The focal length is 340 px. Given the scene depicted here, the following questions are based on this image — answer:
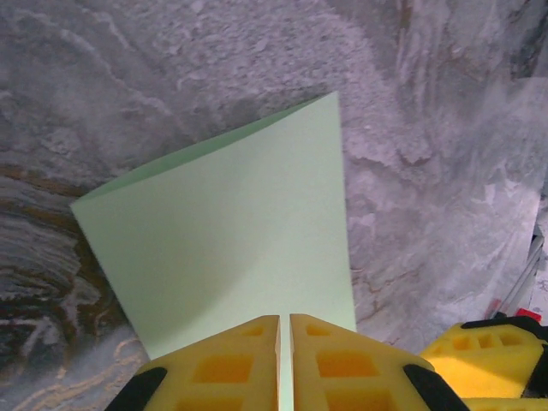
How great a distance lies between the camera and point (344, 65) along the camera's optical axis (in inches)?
5.20

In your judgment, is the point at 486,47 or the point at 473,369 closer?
the point at 473,369

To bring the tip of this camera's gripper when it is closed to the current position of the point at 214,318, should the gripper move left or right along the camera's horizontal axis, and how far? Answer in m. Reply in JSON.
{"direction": "left", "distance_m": 0.023}

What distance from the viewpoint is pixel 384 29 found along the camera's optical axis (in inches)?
5.68

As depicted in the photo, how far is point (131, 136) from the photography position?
0.084 metres

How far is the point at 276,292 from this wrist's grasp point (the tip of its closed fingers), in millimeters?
40

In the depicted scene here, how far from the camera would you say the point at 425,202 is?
8.37 inches

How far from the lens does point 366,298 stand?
188 mm

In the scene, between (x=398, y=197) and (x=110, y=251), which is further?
(x=398, y=197)

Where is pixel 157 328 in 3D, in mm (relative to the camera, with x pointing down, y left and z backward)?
(37, 36, -101)

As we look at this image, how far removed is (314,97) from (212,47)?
0.045 metres

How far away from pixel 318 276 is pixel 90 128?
4.26 inches

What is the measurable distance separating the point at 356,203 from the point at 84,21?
0.124 metres

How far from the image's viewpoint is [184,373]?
2.44 inches

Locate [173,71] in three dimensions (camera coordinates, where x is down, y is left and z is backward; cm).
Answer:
(-3.5, 2.8, -8.8)

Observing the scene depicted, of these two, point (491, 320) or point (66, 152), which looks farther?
point (491, 320)

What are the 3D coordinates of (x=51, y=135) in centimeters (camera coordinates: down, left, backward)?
(-1.5, 5.0, -7.3)

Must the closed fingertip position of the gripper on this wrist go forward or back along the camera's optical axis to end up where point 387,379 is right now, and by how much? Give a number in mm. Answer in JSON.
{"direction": "back", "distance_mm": 34}

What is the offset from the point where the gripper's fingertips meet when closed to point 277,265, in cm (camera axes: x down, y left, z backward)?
(-1.2, 0.1, -3.7)

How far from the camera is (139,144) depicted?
0.086 m

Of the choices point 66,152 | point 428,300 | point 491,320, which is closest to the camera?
point 66,152

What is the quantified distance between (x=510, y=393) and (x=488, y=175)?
176 millimetres

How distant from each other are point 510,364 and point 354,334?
153 millimetres

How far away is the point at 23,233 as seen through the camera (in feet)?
0.241

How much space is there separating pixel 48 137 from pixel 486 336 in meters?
0.221

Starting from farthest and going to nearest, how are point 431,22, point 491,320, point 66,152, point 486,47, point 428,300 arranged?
point 428,300 → point 486,47 → point 491,320 → point 431,22 → point 66,152

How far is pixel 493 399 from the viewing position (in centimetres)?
15.4
